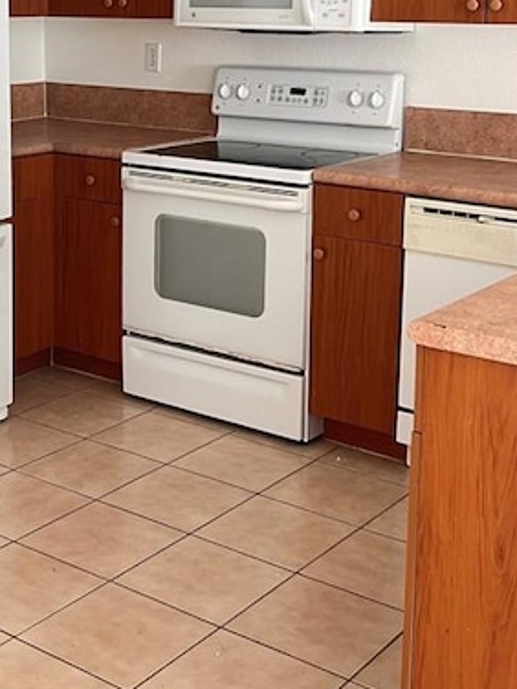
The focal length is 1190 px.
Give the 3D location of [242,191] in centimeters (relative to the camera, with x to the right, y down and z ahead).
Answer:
(-5, -49, 378)

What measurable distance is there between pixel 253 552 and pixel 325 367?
2.54ft

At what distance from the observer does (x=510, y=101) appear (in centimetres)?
388

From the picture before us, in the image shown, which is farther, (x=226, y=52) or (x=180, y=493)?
(x=226, y=52)

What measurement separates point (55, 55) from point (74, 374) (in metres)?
1.42

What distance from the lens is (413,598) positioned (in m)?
2.18

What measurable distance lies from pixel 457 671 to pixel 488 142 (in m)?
2.20

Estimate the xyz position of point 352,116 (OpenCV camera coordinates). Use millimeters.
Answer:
(329, -791, 4102)

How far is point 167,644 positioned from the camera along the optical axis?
2802 mm

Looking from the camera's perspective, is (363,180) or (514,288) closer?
(514,288)

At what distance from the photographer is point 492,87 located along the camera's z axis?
3901 mm

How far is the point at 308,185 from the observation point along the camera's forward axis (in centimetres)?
367

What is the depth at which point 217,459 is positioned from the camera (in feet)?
12.6

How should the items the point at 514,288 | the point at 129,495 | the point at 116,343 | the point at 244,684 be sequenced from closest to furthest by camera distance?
the point at 514,288 → the point at 244,684 → the point at 129,495 → the point at 116,343

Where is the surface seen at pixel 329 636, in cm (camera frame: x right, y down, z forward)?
(15, 66, 287)

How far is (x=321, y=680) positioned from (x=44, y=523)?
0.99 m

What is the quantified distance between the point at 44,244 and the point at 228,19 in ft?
3.59

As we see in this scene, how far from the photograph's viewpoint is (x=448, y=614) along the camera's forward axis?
7.04 feet

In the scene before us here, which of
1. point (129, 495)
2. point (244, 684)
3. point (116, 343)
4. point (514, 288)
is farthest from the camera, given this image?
point (116, 343)

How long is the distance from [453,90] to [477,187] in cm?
70

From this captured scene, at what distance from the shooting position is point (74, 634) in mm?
2811

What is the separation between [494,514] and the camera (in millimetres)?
2059

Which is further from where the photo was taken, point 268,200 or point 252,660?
point 268,200
